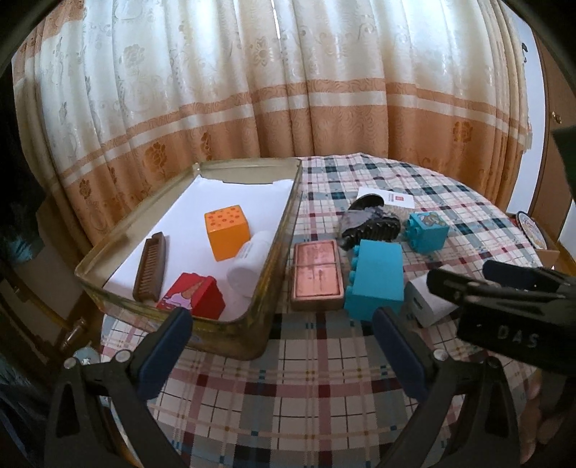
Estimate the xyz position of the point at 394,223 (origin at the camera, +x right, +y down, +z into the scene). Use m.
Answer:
(0.119, -0.024, 0.210)

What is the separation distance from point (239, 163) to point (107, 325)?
31.0 centimetres

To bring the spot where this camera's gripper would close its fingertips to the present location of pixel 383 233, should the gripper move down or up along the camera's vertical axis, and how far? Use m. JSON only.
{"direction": "up", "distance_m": 0.049}

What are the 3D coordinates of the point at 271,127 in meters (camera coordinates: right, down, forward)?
(-0.024, -0.290, 0.484)

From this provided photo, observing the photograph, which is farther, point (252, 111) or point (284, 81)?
point (252, 111)

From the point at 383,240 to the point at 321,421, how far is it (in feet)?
0.624

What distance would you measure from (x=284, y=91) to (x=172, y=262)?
1.458ft

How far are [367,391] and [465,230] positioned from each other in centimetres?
24.2

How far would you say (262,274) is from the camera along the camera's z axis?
0.138m

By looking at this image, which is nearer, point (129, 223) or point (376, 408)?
point (376, 408)

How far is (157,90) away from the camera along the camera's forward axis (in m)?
0.445

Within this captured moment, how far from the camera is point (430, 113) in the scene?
437 mm

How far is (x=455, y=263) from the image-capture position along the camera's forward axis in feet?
0.595

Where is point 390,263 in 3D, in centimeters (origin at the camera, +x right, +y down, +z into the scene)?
(8.7, 1.3, 16.0)

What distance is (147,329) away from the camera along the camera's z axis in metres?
0.152

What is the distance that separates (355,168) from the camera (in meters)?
0.391

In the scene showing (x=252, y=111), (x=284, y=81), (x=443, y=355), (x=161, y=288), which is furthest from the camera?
(x=252, y=111)

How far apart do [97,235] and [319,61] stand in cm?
99.8

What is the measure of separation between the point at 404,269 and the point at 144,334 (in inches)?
9.80

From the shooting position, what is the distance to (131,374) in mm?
53

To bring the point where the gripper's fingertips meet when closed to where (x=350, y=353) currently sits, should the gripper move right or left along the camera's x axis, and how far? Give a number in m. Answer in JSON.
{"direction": "right", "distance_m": 0.049}

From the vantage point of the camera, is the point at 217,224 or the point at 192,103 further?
the point at 192,103

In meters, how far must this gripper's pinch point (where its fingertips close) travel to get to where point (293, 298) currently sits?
0.037

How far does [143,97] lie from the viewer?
0.420m

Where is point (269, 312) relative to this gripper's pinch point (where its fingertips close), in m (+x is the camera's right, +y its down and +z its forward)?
(-0.008, 0.013, 0.023)

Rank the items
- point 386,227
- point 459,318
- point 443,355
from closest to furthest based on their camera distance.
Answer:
point 443,355, point 459,318, point 386,227

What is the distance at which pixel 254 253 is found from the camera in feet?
0.542
